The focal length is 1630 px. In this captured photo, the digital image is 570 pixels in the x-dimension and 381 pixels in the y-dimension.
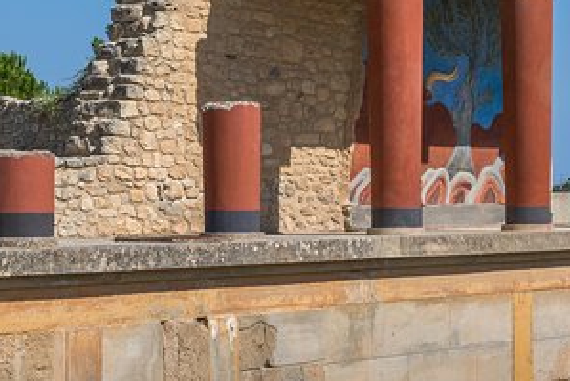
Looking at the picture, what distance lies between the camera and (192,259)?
32.7 ft

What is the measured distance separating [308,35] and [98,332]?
6.56 meters

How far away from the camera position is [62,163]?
44.7 feet

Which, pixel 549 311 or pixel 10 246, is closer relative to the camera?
pixel 10 246

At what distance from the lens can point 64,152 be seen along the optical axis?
14790 millimetres

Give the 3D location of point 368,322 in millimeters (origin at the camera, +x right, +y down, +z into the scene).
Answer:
(587, 931, 11450)

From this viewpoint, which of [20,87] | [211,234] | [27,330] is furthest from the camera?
[20,87]

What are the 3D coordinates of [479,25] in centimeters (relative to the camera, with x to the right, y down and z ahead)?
(205, -174, 1715)

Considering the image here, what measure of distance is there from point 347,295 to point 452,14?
620 cm

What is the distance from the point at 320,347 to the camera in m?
11.0

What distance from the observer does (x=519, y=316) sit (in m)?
12.9

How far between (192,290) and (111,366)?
804 mm

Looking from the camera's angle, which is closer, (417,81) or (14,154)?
(14,154)

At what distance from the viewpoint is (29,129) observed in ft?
50.5

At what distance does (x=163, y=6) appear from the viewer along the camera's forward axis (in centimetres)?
1415

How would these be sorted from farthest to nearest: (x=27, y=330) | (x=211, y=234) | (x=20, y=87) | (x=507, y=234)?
(x=20, y=87) > (x=507, y=234) > (x=211, y=234) > (x=27, y=330)

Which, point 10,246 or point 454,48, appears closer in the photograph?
point 10,246

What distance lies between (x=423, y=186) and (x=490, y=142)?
1.30 meters

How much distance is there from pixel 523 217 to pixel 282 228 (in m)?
2.25

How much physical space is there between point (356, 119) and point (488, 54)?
2.14 meters

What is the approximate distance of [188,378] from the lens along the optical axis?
1003 cm

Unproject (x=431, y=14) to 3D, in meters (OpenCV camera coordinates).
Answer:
(1.48, -1.78, 16.47)

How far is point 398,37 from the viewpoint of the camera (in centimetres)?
1338
